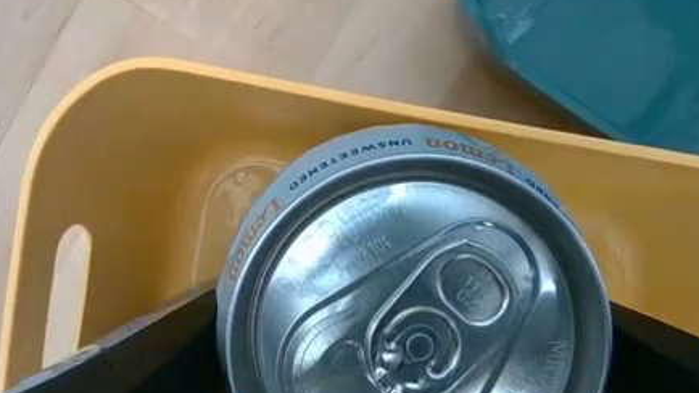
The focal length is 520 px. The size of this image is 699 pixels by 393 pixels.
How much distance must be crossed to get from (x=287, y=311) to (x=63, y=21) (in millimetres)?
190

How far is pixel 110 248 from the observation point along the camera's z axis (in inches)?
6.48

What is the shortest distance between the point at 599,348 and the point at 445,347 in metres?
0.024

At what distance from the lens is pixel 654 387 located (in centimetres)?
7.6

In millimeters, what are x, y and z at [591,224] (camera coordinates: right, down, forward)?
(89, 10, 190)

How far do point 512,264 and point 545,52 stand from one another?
0.464ft

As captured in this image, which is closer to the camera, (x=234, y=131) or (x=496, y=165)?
(x=496, y=165)

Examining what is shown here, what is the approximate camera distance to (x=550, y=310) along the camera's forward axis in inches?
3.02

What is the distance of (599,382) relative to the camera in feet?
0.251

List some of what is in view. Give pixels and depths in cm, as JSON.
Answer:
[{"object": "silver soda can", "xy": [414, 356], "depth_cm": 7.6}, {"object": "yellow tray", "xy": [129, 136], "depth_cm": 15.5}]

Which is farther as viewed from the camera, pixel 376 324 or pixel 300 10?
pixel 300 10

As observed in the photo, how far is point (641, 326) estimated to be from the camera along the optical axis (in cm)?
8.2

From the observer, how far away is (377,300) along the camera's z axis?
0.247 ft

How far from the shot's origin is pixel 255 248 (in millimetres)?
76

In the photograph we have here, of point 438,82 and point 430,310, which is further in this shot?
point 438,82

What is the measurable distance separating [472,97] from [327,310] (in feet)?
0.472

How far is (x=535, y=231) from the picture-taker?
76 mm

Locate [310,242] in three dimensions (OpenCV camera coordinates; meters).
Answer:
(-0.006, 0.007, 0.076)
